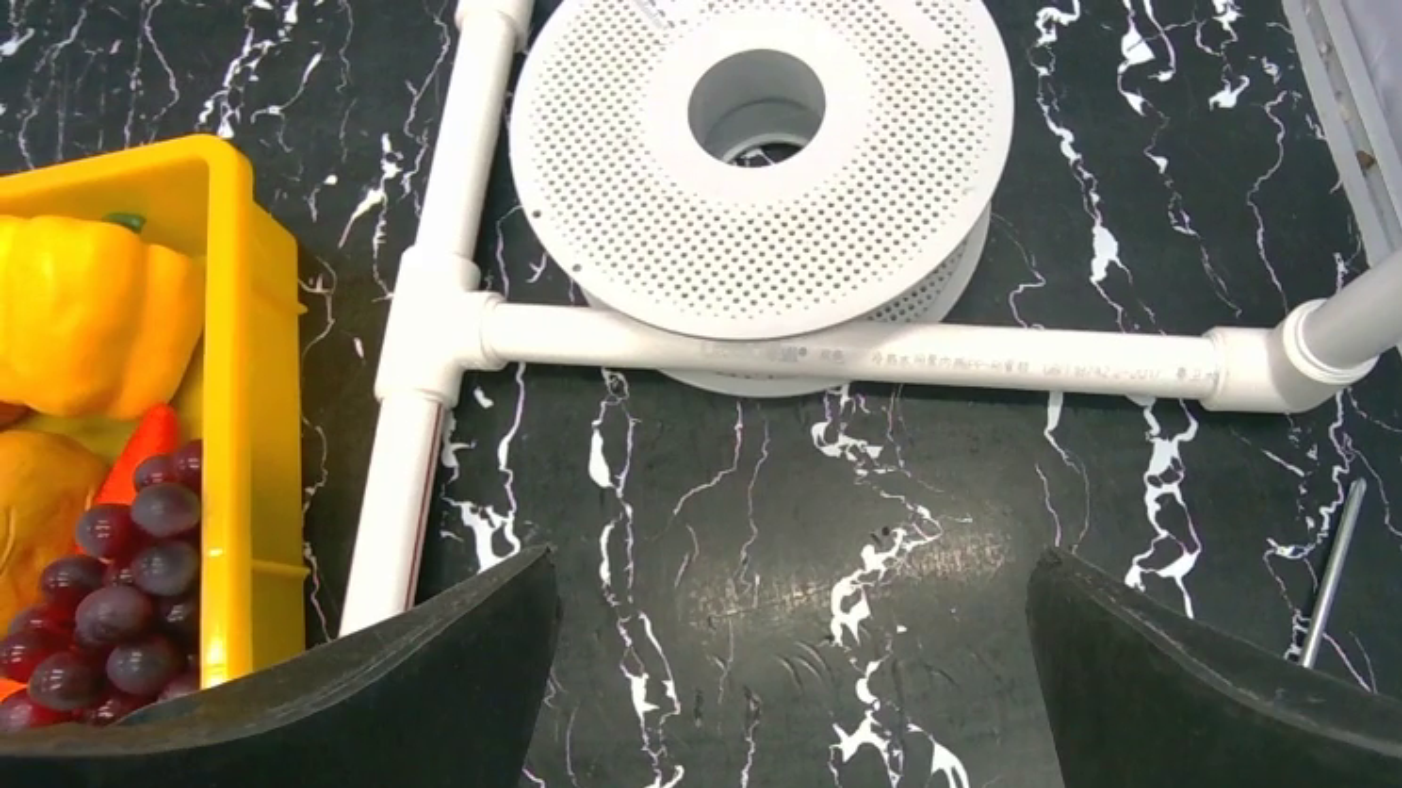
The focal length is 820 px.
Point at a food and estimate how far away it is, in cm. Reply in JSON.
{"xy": [102, 293], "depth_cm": 33.2}
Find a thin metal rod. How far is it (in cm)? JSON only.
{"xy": [1355, 489], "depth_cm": 33.0}
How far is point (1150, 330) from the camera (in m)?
0.357
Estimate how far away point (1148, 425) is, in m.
0.346
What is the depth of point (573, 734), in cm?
33.3
